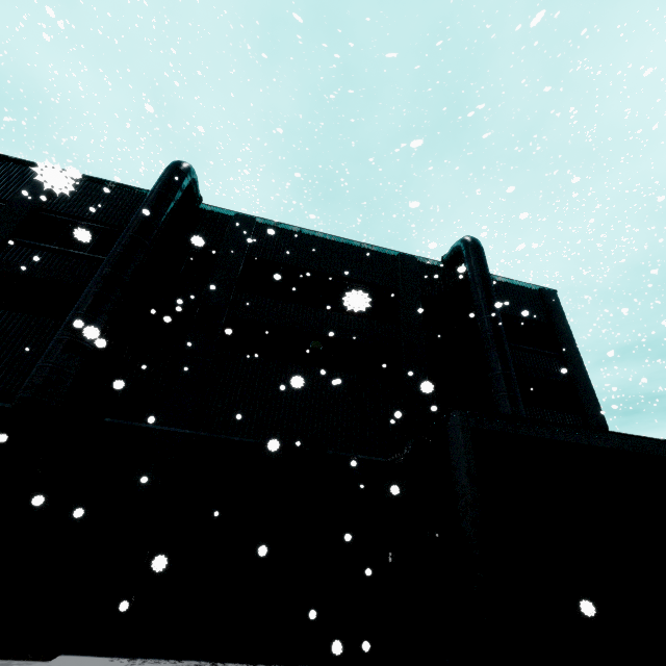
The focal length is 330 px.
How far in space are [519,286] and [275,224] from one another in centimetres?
1303

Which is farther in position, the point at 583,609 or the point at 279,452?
the point at 279,452

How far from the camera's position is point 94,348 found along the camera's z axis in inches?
368

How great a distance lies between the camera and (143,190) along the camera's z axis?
14711mm

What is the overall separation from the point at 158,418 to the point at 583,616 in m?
10.1

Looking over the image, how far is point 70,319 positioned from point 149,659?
8.36m

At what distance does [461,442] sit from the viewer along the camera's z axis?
3791 mm

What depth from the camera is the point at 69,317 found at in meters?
9.26

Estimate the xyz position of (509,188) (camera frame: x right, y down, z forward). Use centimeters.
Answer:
(363, -297, 686)

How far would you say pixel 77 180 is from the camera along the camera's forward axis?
14.4m

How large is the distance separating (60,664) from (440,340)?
14080 mm

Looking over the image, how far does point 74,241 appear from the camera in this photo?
1286 cm

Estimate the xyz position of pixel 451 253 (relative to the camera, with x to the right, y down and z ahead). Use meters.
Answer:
(6.07, -4.09, 17.12)

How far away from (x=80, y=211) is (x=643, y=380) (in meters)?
19.6

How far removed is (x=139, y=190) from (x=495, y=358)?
53.7 feet

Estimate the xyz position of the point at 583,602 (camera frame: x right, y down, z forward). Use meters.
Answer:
(2.29, 2.46, 3.05)

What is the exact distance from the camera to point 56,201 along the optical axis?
1354cm

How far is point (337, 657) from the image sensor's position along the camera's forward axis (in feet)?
26.8

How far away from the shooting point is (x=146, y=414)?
396 inches
